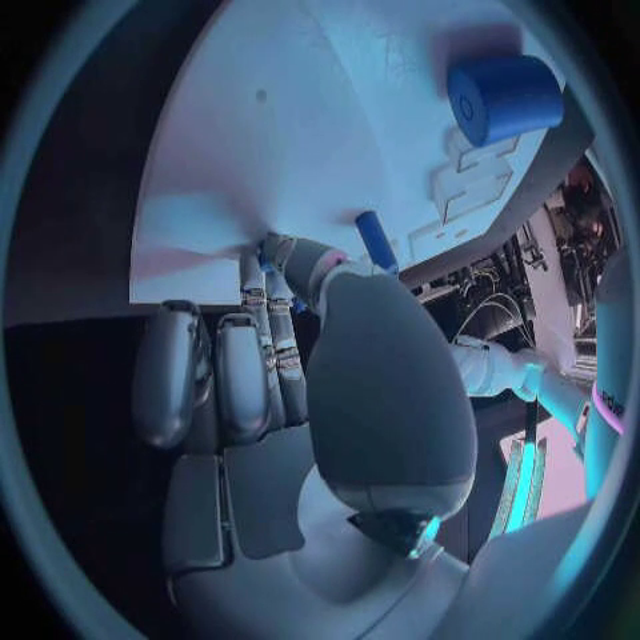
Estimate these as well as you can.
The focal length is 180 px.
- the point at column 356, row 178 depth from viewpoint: 0.10 m
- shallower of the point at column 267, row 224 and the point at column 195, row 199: the point at column 195, row 199
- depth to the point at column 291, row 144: 0.07 m
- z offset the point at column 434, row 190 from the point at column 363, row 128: 0.05 m
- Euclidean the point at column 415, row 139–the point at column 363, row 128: 0.04 m
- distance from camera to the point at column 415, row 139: 0.08 m
